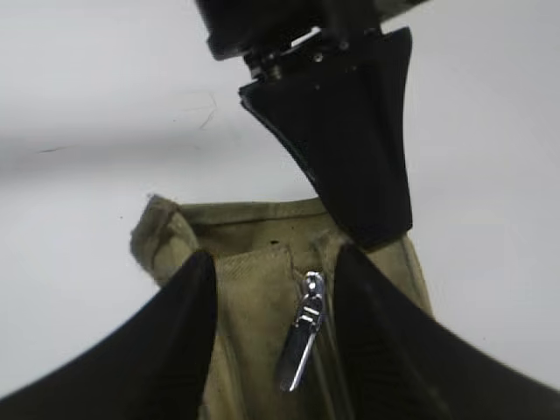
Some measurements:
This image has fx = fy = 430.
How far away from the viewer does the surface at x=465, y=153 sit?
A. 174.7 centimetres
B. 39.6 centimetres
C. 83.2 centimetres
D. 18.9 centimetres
B. 39.6 centimetres
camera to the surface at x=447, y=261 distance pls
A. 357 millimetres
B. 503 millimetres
A. 357 millimetres
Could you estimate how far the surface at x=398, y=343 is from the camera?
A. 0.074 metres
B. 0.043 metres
A. 0.074 metres
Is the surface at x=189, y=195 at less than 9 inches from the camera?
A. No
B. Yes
A. No
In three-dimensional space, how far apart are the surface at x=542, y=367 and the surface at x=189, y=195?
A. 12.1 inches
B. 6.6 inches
A. 12.1 inches
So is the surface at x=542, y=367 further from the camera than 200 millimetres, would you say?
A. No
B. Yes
B. Yes
